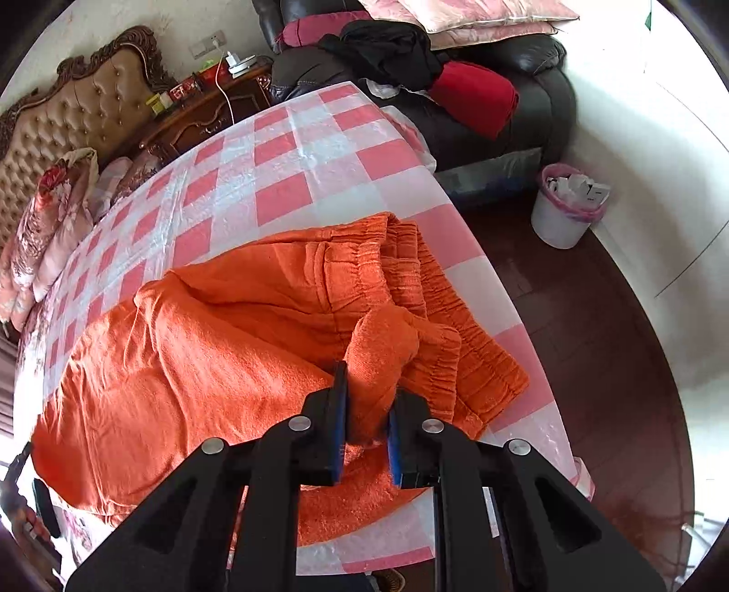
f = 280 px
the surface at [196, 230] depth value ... 26.2 cm
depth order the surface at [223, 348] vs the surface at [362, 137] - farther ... the surface at [362, 137]
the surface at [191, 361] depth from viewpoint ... 15.0 cm
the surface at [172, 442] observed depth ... 14.8 cm
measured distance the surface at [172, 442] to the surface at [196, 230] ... 21.8 cm
